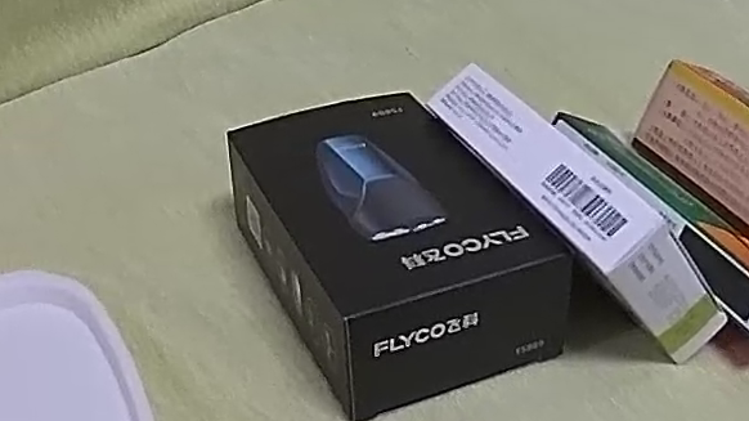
Q1. If the black box seen at [397, 247] stays put, which way does the white box seen at [561, 207] go to reach it, right or left?
A1. left

Q2. The white box seen at [561, 207] wider than 50 mm?
A2. no

